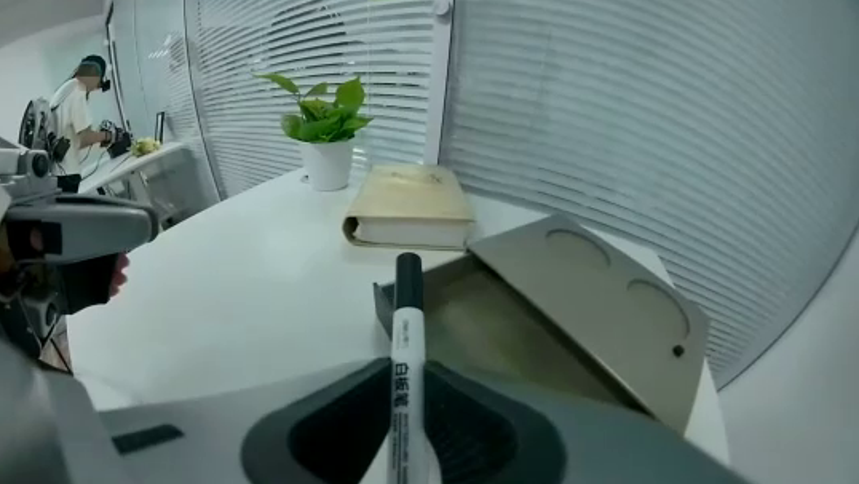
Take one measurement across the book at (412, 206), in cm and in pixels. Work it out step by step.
Real size ≈ 15.5 cm
Opposite edges: (352, 203), (472, 209)
Size in pixels = √((472 − 352)² + (209 − 203)²) = 120 px
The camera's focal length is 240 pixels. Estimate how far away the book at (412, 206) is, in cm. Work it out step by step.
Depth = focal length × real size ÷ size in pixels = 240 × 15.5 ÷ 120 = 31.0 cm
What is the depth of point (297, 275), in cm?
25.3
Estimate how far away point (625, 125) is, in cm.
30.2
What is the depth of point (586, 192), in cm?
38.8
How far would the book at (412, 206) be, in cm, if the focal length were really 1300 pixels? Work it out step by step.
Depth = focal length × real size ÷ size in pixels = 1300 × 15.5 ÷ 120 = 167.9 cm
